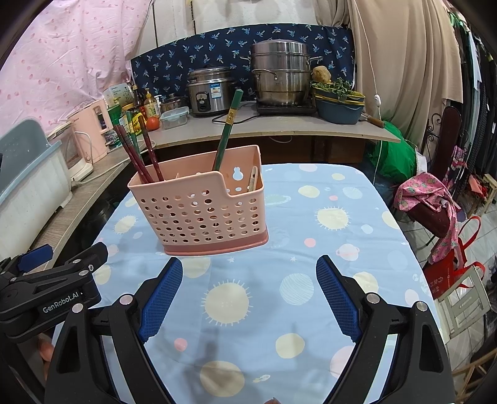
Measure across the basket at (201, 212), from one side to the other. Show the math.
True size ≈ 15.8 cm
Opposite edges: (191, 155), (209, 254)
Size in the image = √((209 − 191)² + (254 − 155)²) = 101 px
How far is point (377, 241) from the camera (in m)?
0.282
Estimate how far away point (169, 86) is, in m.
1.016
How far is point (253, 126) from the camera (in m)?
0.693
